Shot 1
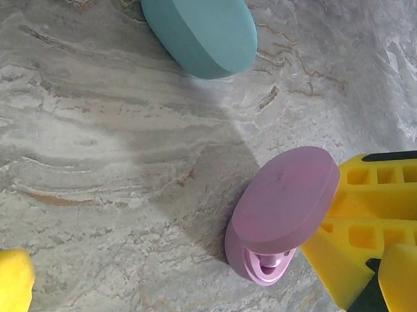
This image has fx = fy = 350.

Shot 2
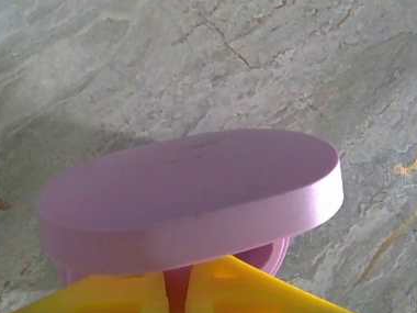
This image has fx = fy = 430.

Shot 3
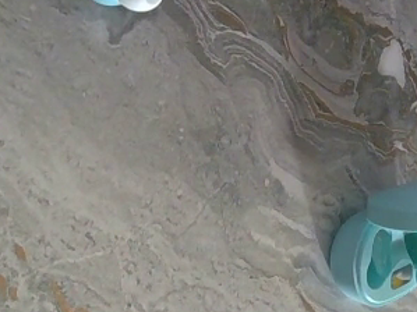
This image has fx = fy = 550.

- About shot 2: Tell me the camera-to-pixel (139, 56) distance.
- 10.8 centimetres
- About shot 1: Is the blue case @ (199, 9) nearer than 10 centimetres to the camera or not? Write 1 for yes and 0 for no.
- 0
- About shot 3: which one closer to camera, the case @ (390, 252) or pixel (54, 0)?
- pixel (54, 0)
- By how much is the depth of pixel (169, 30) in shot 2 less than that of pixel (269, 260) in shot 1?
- 5.8 centimetres
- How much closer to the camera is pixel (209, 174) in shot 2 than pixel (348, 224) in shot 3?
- 13.4 centimetres
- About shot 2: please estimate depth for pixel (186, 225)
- 6.6 centimetres
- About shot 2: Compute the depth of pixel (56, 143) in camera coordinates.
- 10.7 centimetres
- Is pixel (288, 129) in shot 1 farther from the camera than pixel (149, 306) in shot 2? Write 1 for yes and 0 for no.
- 1
